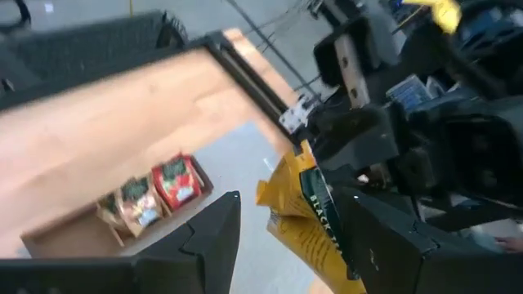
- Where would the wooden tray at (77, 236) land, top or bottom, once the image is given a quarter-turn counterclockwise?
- bottom
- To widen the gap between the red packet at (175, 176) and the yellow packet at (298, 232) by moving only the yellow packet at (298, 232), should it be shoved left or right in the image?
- right
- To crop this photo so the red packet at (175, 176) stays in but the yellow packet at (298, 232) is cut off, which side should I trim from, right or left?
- right
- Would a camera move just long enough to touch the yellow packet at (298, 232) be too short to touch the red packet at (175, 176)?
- yes
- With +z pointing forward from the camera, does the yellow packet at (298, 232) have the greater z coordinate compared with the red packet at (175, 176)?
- no
